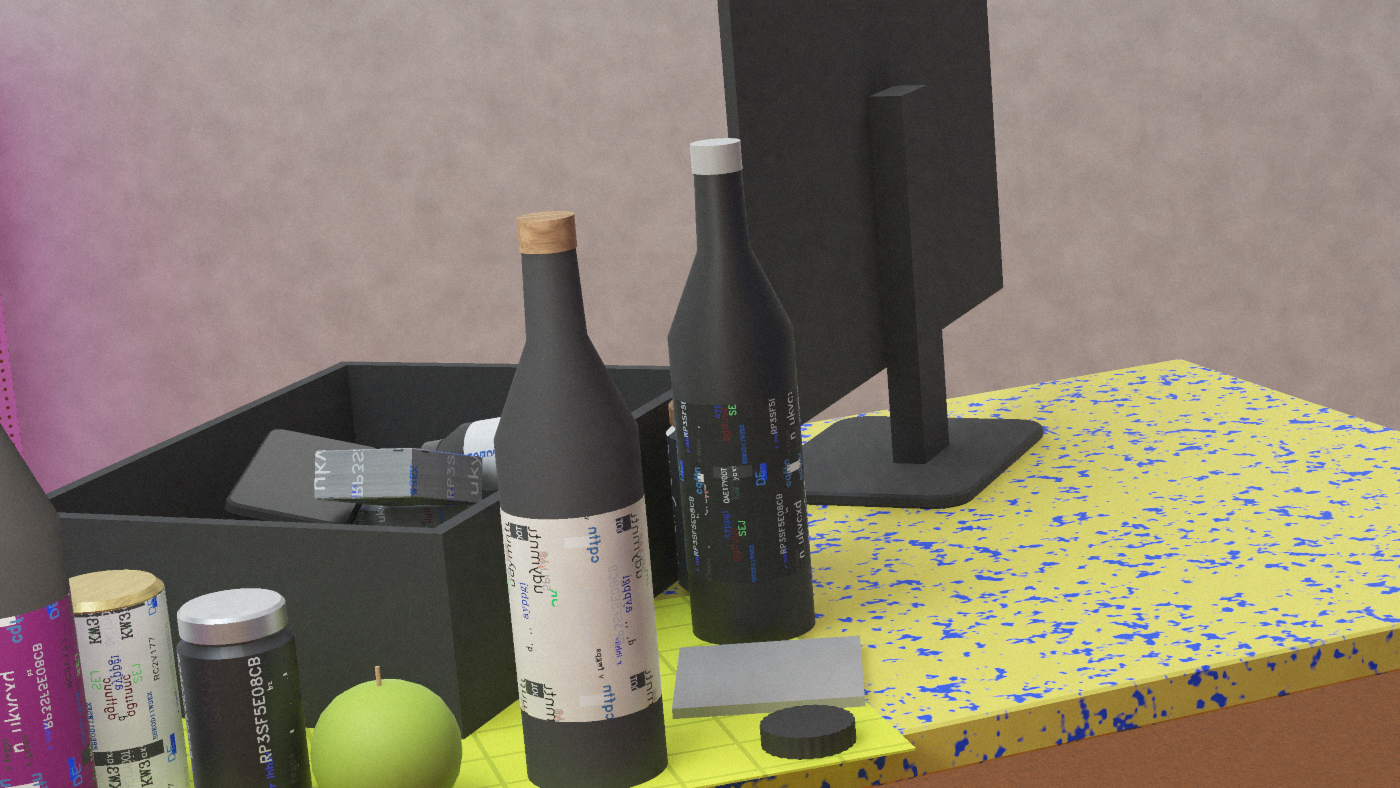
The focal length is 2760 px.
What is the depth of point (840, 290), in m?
1.921
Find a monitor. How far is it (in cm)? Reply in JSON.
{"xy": [874, 226], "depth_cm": 198.1}
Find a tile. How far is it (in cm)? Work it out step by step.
Location: (768, 677)
Edge pixels: (675, 683), (862, 670)
Size in pixels = sqrt((862 - 675)**2 + (683 - 670)**2) = 187 px
Physical size ~ 10.8 cm
Distance = focal length * physical size / size in pixels = 2760 * 10.8 / 187 = 159.4 cm
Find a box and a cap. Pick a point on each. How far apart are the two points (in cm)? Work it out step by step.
Box: pixel (398, 477), depth ~ 166.4 cm
Cap: pixel (808, 732), depth ~ 147.3 cm
Offset in the image plane ~ 27.3 cm
Depth offset = 166.4 - 147.3 = 19.1 cm
Straight-line distance = sqrt(offset in the image plane**2 + depth offset**2) = sqrt(27.3**2 + 19.1**2) = 33.3 cm
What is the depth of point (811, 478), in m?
1.998
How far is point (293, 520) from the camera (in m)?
1.691
